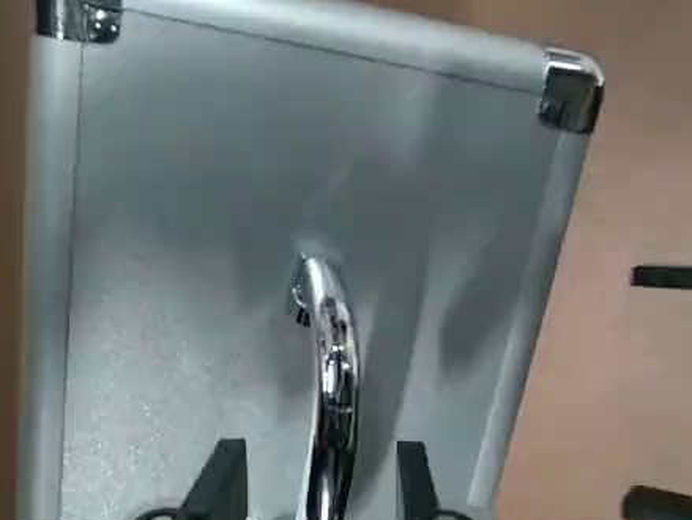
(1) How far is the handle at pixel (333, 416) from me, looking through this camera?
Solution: 13.3 cm
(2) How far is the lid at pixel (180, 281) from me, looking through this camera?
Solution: 15.5 cm
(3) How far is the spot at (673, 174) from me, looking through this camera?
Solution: 35.8 cm
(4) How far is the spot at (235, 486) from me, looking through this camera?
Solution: 13.7 cm
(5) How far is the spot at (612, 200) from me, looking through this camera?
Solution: 35.6 cm
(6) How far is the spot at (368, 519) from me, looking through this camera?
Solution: 18.8 cm
